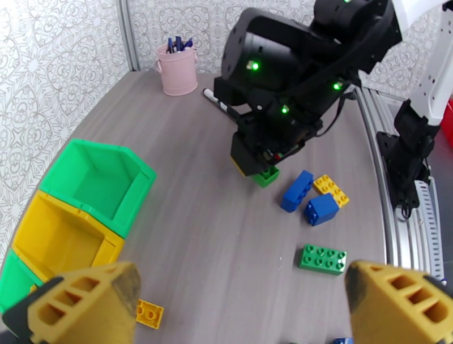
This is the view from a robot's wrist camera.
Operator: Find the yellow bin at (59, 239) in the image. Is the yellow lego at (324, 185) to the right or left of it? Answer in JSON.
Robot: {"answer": "right"}
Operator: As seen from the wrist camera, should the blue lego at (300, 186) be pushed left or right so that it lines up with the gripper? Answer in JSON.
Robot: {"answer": "left"}
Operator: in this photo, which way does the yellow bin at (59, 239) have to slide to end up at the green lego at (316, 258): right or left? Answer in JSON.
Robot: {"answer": "right"}
